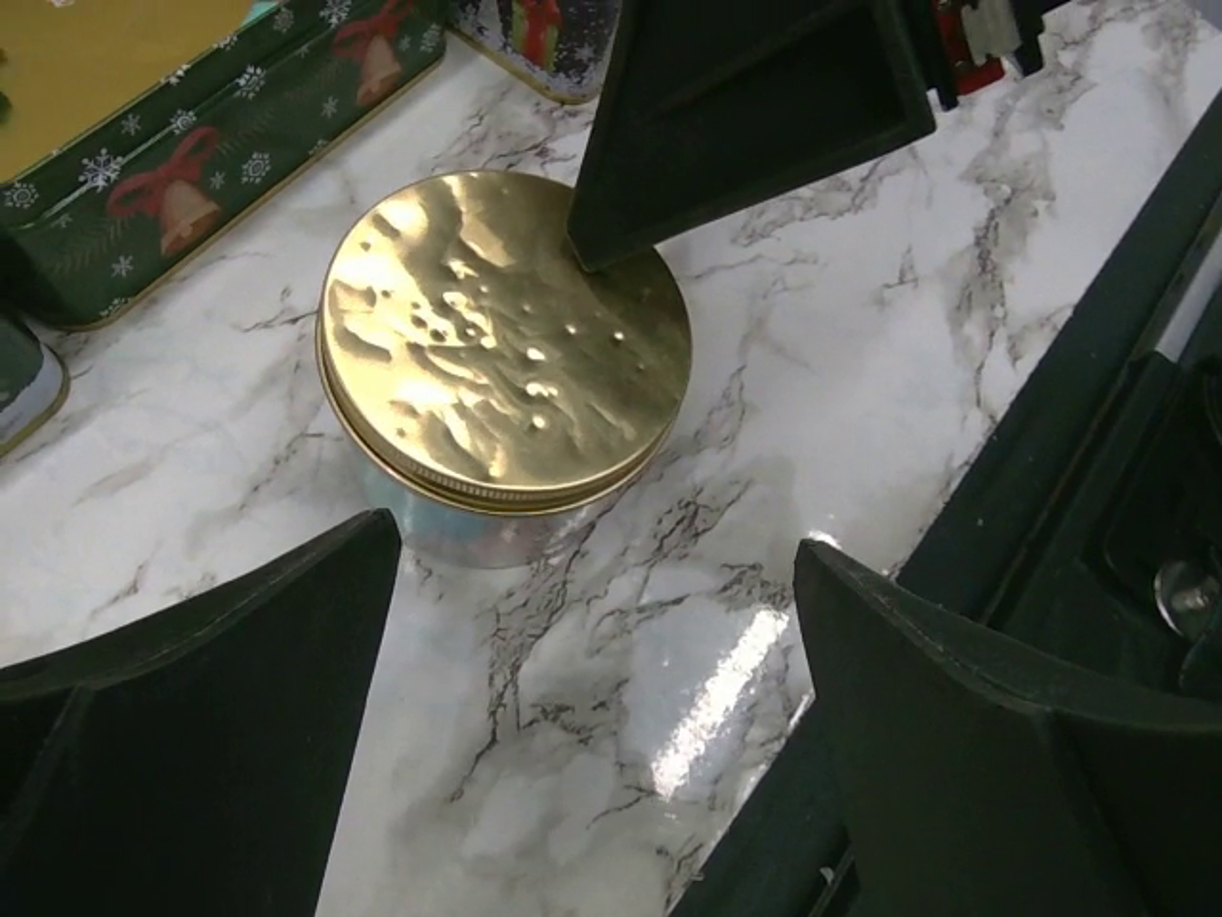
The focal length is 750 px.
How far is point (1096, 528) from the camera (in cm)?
25.9
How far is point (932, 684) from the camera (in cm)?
8.1
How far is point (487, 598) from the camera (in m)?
0.207
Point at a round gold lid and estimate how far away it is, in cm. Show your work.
Position in the image: (501, 342)
Endpoints: (346, 428), (675, 285)
Size in the image = √((675 - 346)² + (428 - 285)²) = 359 px
Physical size ≈ 8.1 cm
Distance from the camera = focal length × physical size / size in the image = 750 × 8.1 / 359 = 16.9 cm
